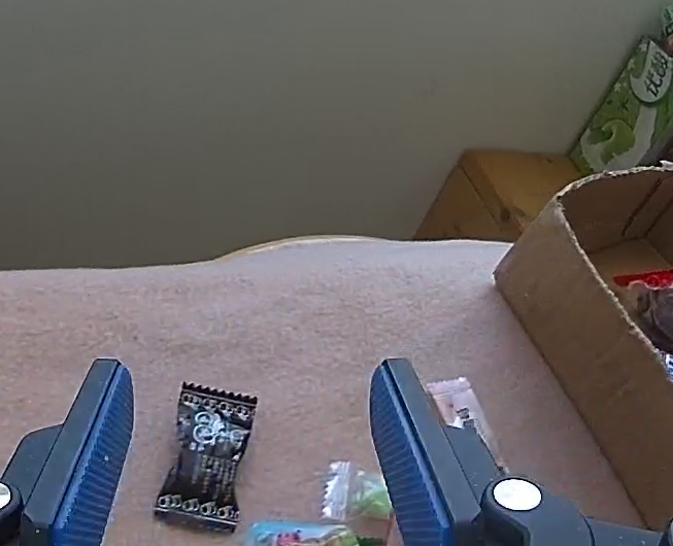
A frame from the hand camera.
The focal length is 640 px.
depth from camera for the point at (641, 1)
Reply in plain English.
Along the camera's viewing axis, the point at (641, 1) is 0.766m out.
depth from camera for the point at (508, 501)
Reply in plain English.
Along the camera's viewing axis, the point at (508, 501) is 0.080m out.
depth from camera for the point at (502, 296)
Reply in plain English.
Along the camera's viewing axis, the point at (502, 296) is 0.323m out.
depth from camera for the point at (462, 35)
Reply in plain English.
Along the camera's viewing axis, the point at (462, 35) is 0.714m out.
